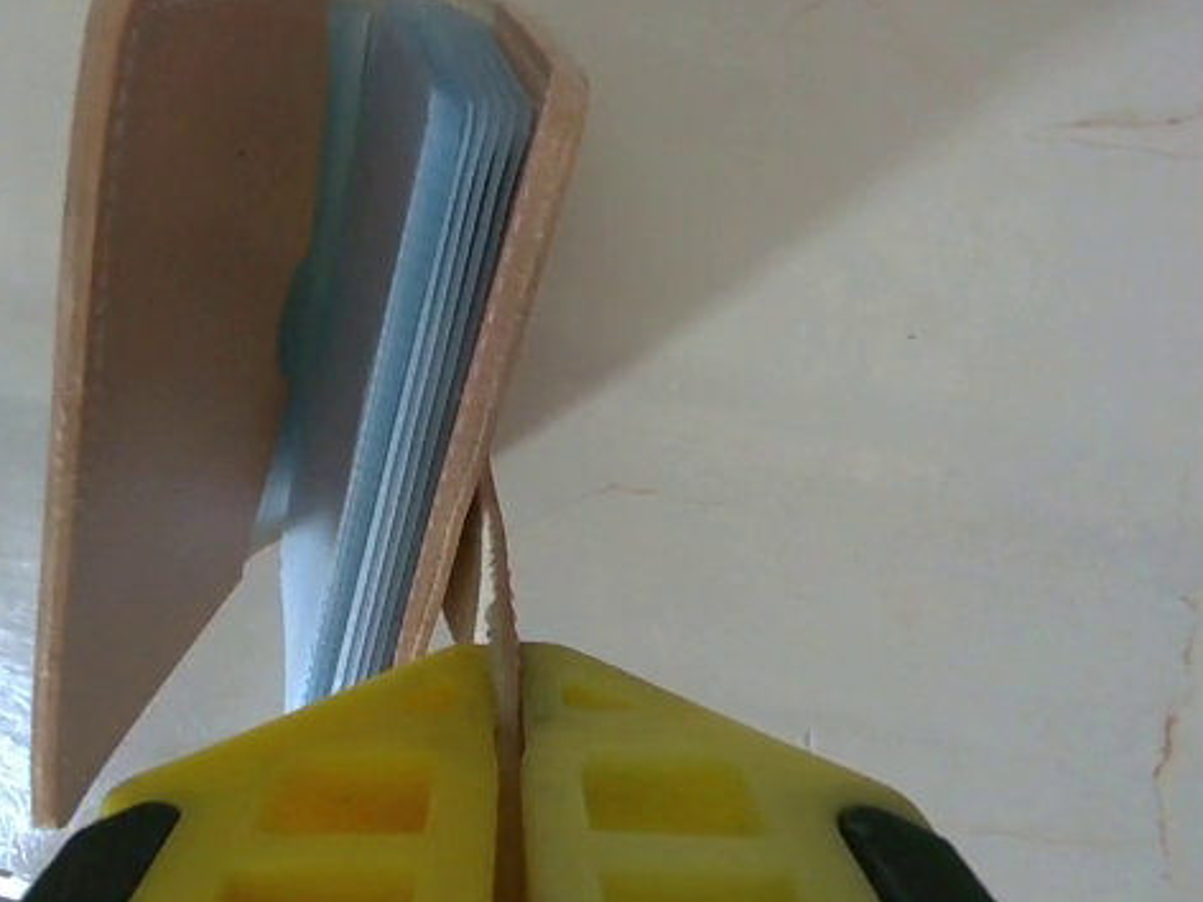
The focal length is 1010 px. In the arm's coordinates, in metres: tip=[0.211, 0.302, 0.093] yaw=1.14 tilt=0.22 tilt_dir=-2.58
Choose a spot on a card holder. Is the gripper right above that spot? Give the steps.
Card holder: at (212, 85)
Going straight down, the gripper lands at: (593, 383)
Offset right in the picture ≈ -0.032 m
Offset up in the picture ≈ 0.053 m
Picture right, in the arm's axes = (cos(yaw), sin(yaw)) = (cos(1.14), sin(1.14)) = (0.418, 0.909)
Picture up, in the arm's axes = (-sin(yaw), cos(yaw)) = (-0.909, 0.418)
Move = offset right * picture right + offset up * picture up = -0.032 * (0.418, 0.909) + 0.053 * (-0.909, 0.418) = (-0.062, -0.007) m
New position = tip + move = (0.211, 0.302) + (-0.062, -0.007) = (0.149, 0.295) m
Distance to move = sqrt((-0.062)^2 + (-0.007)^2) = 0.062 m
Lined up (within 0.02 m)? 0.062 >= 0.02, so no
